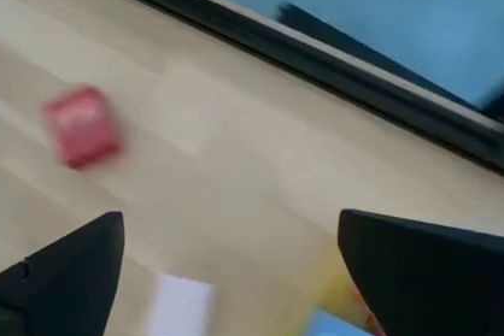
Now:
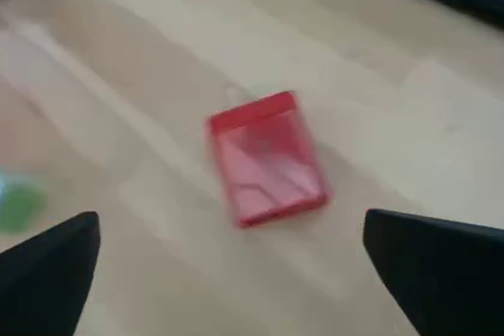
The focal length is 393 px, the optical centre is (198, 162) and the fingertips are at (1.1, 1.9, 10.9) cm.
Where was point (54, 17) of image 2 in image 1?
out of view
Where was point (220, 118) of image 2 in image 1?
[48, 103]
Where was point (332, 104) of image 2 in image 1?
[124, 89]
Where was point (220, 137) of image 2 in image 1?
[49, 114]
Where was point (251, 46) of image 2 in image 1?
[72, 55]
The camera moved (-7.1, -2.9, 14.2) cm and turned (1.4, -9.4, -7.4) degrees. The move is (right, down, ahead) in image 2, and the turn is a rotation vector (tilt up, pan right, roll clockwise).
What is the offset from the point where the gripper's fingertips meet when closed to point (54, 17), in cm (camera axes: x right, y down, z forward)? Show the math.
Same point in image 1: out of view, so can't triangulate
Depth ≈ 28.3 cm
Right of the camera = (x - centre x) × depth / focal length = (54 - 198) × 28.3 / 393 = -10.4 cm
Down from the camera = (y - centre y) × depth / focal length = (17 - 162) × 28.3 / 393 = -10.4 cm
From the fingertips = (right, down, depth) - fingertips = (-10.4, -10.4, 28.3) - (1.1, 1.9, 10.9) = (-11.5, -12.3, 17.4) cm
Between the fingers? no
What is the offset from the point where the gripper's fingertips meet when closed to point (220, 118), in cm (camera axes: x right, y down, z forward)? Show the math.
Same point in image 1: (48, 103)
Lens distortion: small
Corrected for the turn = (48, 103) rotated by (-1.4, 9.4, 7.4) degrees = (126, 101)
Disparity in x = 126 - 220 = -94 px
Pixels from centre = 126 - 198 = -72 px
Depth = (focal length × move right - pixels from centre × move ahead) / disparity = (393 × (-7.1) - (-72) × 14.2) / (-94) = (-2790.3 - (-1022.4)) / (-94) = -1767.9 / (-94) = 18.8 cm
Right of the camera = (x - centre x) × depth / focal length = (220 - 198) × 18.8 / 393 = 1.1 cm
Down from the camera = (y - centre y) × depth / focal length = (118 - 162) × 18.8 / 393 = -2.1 cm
From the fingertips = (right, down, depth) - fingertips = (1.1, -2.1, 18.8) - (1.1, 1.9, 10.9) = (0.0, -4.0, 7.9) cm
Between the fingers? no
